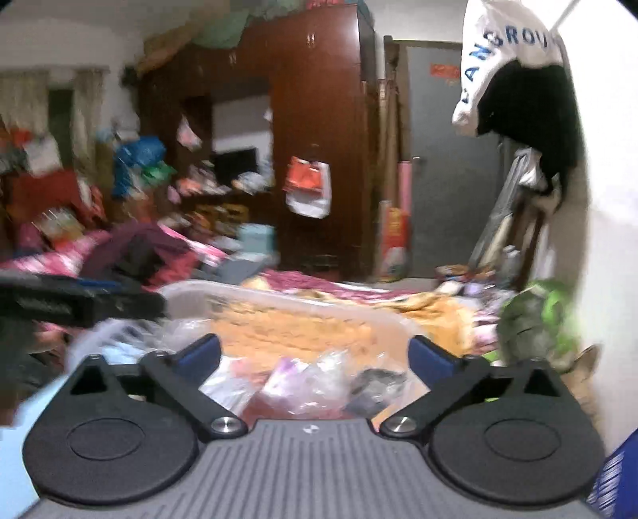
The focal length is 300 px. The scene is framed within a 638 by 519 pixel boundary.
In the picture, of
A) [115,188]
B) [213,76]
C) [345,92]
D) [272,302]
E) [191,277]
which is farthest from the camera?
[115,188]

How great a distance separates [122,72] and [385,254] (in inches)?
153.69

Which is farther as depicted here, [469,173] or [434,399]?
[469,173]

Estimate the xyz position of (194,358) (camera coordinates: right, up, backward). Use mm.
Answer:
(-46, -35, -104)

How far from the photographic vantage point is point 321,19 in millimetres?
1766

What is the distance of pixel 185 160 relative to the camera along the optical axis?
282.6 centimetres

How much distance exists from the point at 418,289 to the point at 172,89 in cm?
313.3

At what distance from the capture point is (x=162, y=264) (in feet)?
3.647

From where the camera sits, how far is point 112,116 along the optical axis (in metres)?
2.713

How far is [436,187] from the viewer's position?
2214mm

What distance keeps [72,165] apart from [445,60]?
3948 millimetres

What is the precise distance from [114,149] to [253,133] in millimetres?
1657

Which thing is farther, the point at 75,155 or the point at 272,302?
the point at 75,155

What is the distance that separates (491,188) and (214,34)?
2875 millimetres

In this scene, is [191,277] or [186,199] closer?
[191,277]

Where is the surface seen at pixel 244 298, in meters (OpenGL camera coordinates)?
(-0.074, -0.034, -0.304)

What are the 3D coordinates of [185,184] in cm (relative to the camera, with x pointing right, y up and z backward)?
(-136.4, 84.9, -283.2)

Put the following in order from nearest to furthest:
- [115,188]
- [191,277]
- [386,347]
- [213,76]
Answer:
[386,347], [191,277], [213,76], [115,188]

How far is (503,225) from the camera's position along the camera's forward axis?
1.327 metres

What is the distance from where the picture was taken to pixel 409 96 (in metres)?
2.045

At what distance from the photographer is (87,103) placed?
2.381m

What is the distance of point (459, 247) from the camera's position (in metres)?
2.273

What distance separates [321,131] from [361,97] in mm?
408
